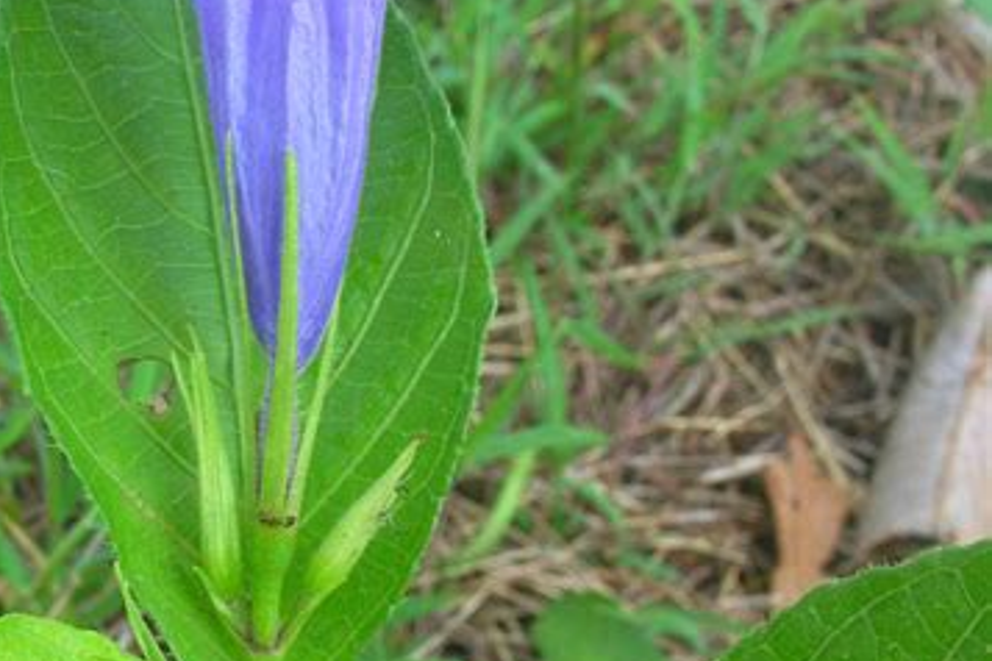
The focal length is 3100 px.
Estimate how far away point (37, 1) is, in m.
0.297
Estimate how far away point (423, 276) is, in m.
0.303
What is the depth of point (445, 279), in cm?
30.2
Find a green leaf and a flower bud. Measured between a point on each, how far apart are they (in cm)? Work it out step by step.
Green leaf: pixel (162, 270), depth ≈ 30.3 cm
Flower bud: pixel (212, 481), depth ≈ 26.9 cm
Offset across the image ≈ 2.1 cm
Depth offset = 30.3 − 26.9 = 3.4 cm
Total distance = √(offset across the image² + depth offset²) = √(2.1² + 3.4²) = 4.0 cm
